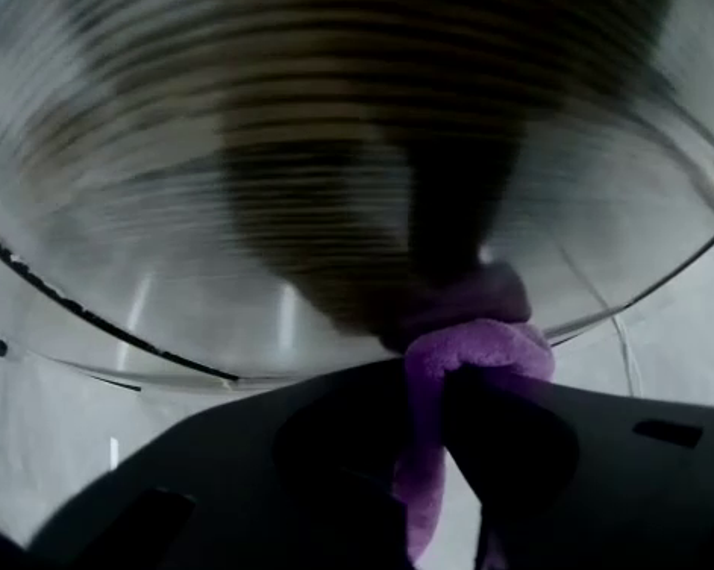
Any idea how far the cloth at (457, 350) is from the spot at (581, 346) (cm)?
Best guess: 44.5 cm.

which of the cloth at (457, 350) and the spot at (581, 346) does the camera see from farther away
That's the spot at (581, 346).

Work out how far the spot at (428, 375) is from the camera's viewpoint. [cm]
8.8 cm from the camera.

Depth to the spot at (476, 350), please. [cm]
The depth is 8.4 cm.

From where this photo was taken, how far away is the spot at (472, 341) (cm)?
Estimated at 8.5 cm.

